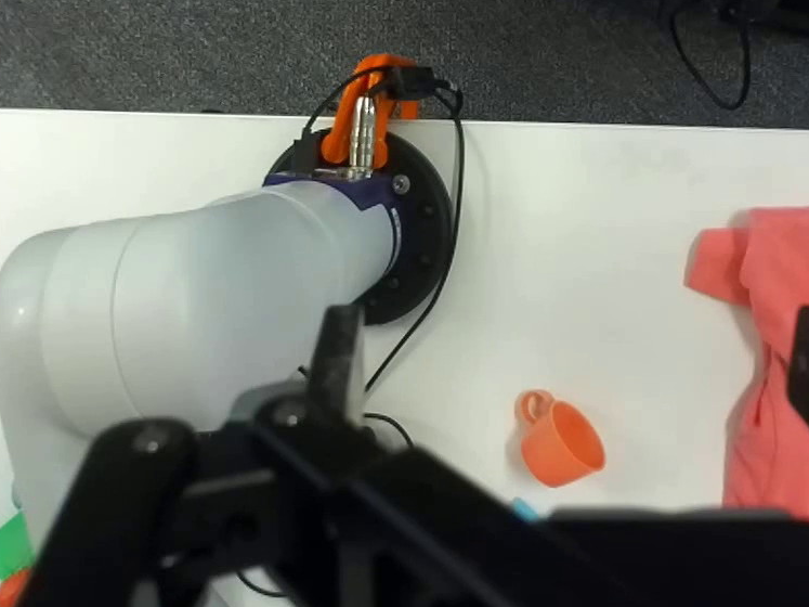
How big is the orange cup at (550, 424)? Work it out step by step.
True size ≈ 7.3 cm
Opposite edges: (537, 391), (574, 480)
Size in pixels = √((574 - 537)² + (480 - 391)²) = 96 px
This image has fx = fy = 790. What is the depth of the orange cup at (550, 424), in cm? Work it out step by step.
Distance from the camera = focal length × true size / size in pixels = 790 × 7.3 / 96 = 60.1 cm
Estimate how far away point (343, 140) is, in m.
0.605
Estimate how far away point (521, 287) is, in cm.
62.1
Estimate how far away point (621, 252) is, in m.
0.601
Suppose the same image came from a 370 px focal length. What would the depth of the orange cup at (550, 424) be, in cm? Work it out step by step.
Distance from the camera = focal length × true size / size in pixels = 370 × 7.3 / 96 = 28.1 cm
